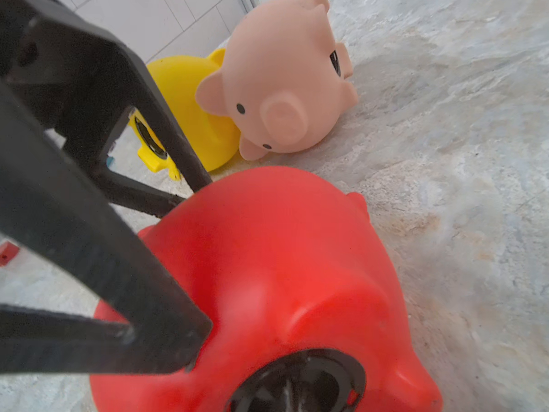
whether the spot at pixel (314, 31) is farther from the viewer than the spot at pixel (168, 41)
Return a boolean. False
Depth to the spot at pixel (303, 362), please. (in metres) 0.084 m.
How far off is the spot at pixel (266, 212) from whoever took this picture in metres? 0.101 m.
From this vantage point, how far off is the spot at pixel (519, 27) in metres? 0.245 m.
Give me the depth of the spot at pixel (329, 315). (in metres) 0.079 m.
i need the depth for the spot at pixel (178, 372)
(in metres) 0.084 m.
